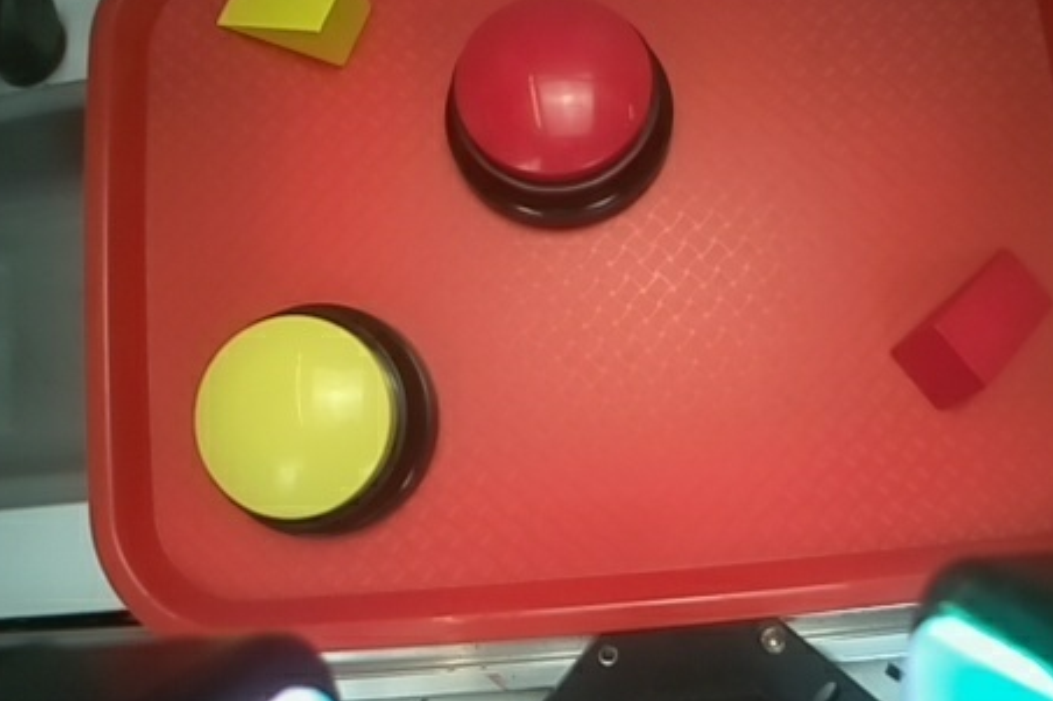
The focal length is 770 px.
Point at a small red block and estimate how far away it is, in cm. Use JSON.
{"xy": [974, 329], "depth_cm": 31.2}
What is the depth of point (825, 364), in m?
0.329
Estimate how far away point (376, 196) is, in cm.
33.2
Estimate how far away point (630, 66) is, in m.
0.304
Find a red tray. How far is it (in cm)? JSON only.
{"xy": [632, 578], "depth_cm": 31.6}
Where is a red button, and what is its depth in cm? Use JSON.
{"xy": [555, 91], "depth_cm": 29.8}
